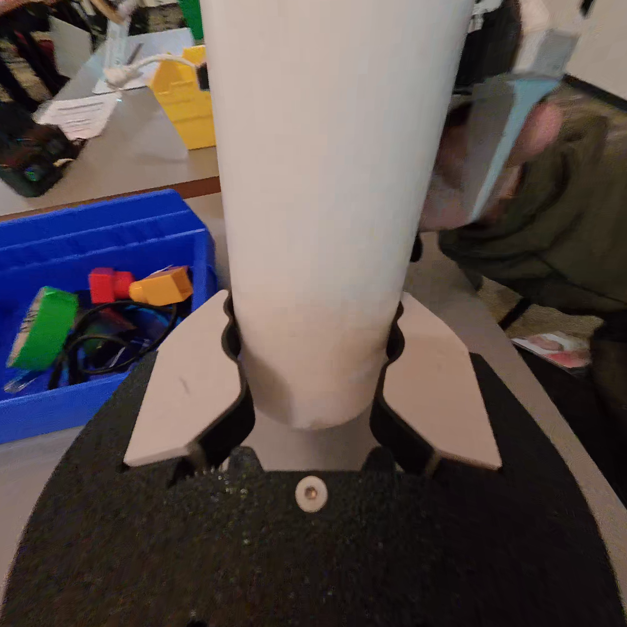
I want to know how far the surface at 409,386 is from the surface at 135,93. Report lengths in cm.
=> 102.6
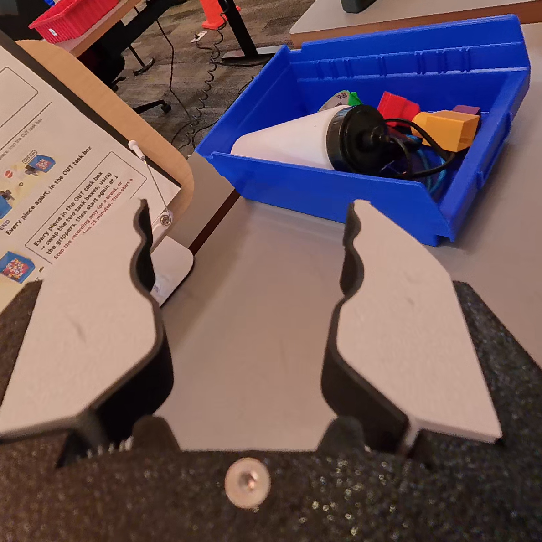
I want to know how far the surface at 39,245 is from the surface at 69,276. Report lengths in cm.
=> 30.4
